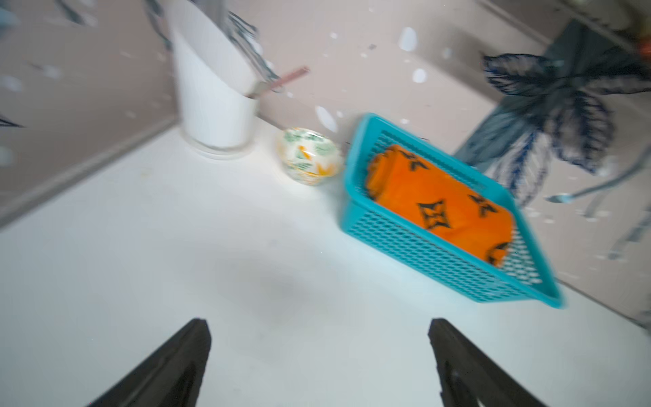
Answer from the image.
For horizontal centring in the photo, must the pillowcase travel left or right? left
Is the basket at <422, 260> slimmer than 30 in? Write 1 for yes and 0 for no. 1
